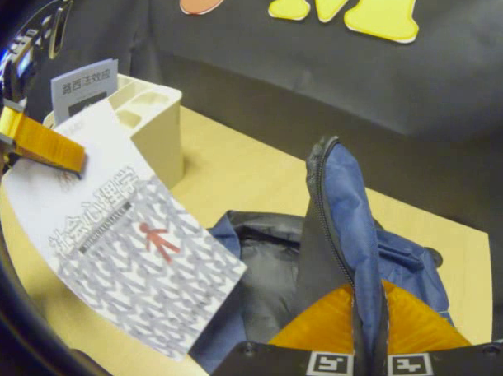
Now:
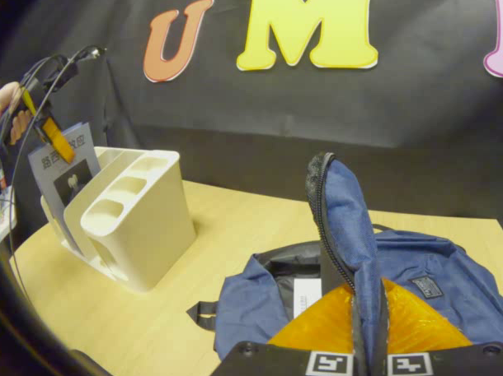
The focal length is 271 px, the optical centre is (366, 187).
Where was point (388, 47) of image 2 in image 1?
[432, 26]
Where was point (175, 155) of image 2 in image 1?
[177, 94]
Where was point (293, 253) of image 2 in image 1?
[268, 223]
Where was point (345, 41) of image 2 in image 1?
[386, 9]
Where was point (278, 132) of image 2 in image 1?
[293, 87]
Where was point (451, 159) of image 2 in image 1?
[461, 162]
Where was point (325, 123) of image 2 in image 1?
[342, 89]
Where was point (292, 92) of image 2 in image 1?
[317, 49]
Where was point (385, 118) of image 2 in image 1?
[405, 101]
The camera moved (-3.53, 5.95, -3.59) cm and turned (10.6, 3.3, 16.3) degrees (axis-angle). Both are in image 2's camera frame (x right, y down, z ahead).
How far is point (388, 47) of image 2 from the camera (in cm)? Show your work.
In image 1: (432, 26)
Lens distortion: too large to triangulate
Depth ≈ 46.7 cm
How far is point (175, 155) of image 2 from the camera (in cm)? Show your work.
In image 1: (177, 94)
Lens distortion: too large to triangulate
Depth ≈ 40.2 cm
